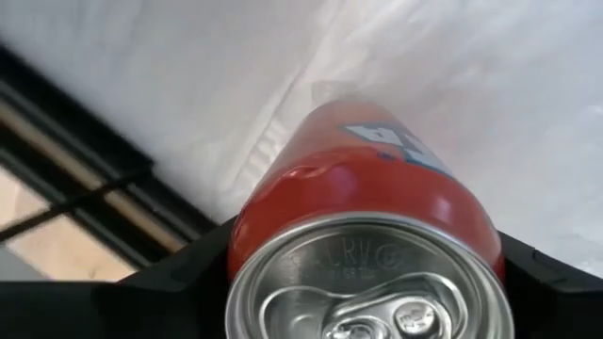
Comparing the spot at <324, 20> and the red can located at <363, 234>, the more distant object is the spot at <324, 20>.
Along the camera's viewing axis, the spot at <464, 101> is 16.0 cm out.
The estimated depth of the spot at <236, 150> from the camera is 20.4 cm.
